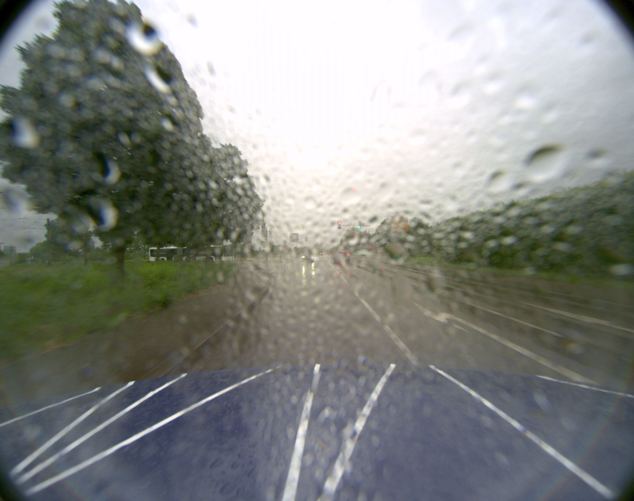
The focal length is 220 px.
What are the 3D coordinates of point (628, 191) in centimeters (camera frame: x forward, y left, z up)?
(756, -1053, 210)

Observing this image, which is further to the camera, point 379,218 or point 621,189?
point 379,218

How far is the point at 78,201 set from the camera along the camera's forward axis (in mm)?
5353

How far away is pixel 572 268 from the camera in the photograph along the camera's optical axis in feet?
30.8

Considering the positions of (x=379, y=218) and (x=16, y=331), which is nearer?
(x=16, y=331)

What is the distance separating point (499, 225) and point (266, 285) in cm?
1363

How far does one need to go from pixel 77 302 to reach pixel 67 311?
68 cm

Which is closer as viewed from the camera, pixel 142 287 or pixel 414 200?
pixel 142 287

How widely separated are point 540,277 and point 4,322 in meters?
16.4

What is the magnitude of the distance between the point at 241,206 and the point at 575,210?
17.4 metres

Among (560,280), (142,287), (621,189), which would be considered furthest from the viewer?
(560,280)

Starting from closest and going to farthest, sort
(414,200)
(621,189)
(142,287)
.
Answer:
(142,287) → (621,189) → (414,200)

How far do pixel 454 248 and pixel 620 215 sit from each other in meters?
10.1

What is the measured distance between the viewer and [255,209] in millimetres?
16536

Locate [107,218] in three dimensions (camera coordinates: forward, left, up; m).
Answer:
(5.38, 5.09, 0.82)

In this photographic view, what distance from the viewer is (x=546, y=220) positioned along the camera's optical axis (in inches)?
407

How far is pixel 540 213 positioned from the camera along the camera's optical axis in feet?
34.8

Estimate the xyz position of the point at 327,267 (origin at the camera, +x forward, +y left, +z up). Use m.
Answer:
(20.45, -0.88, -1.32)

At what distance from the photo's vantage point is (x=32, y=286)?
873 cm

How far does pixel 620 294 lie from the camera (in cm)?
693

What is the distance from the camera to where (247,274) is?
1401 centimetres

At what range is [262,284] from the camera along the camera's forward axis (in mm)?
10333

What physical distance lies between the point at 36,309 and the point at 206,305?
3.47 metres
